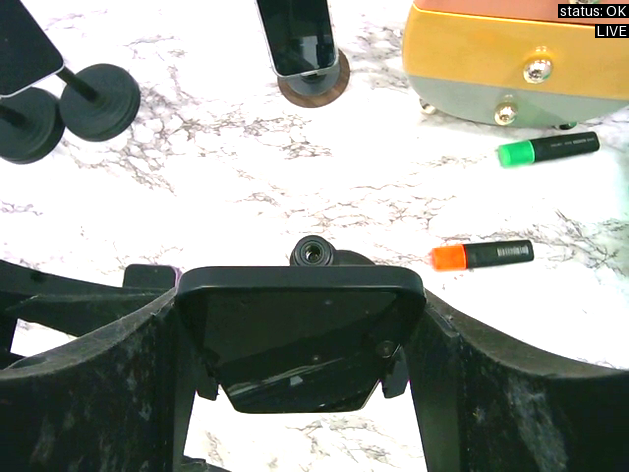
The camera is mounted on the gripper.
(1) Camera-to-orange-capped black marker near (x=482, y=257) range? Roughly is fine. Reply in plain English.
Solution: The estimated depth of the orange-capped black marker near (x=482, y=257) from the camera is 411 mm.
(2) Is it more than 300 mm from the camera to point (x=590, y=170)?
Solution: yes
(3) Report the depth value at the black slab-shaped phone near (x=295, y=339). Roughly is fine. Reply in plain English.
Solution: In this image, the depth of the black slab-shaped phone near (x=295, y=339) is roughly 125 mm.
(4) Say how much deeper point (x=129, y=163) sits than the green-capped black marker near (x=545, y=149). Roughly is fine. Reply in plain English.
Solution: In this image, point (x=129, y=163) is behind the green-capped black marker near (x=545, y=149) by roughly 83 mm.
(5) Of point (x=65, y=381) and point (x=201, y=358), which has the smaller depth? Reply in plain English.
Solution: Depth-wise, of point (x=65, y=381) and point (x=201, y=358), the nearer is point (x=65, y=381).
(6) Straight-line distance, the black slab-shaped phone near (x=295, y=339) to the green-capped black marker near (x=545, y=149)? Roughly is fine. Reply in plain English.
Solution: The straight-line distance between the black slab-shaped phone near (x=295, y=339) and the green-capped black marker near (x=545, y=149) is 419 mm.
